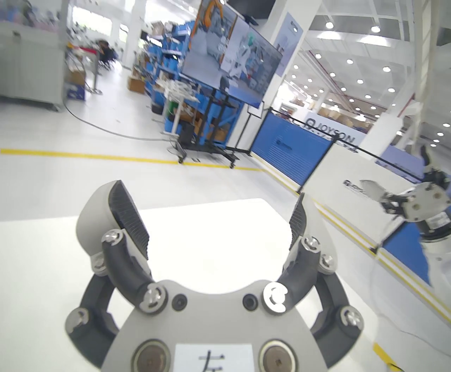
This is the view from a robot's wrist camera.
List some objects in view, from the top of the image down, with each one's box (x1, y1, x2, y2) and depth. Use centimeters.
1. large display screen: [182, 0, 282, 107]; 197.0 cm
2. blue wall poster: [273, 13, 303, 76]; 268.1 cm
3. blue storage bin: [168, 58, 178, 70]; 433.4 cm
4. cardboard box: [68, 70, 86, 86]; 277.1 cm
5. cardboard box: [128, 76, 145, 94]; 565.7 cm
6. black wheeled tv stand: [175, 89, 239, 169]; 255.5 cm
7. blue storage bin: [152, 90, 165, 106]; 450.4 cm
8. blue barrier panel: [251, 113, 330, 185]; 317.3 cm
9. blue storage bin: [165, 118, 182, 135]; 327.7 cm
10. white barrier panel: [303, 145, 413, 242]; 274.3 cm
11. white small table: [0, 199, 321, 372]; 26.0 cm

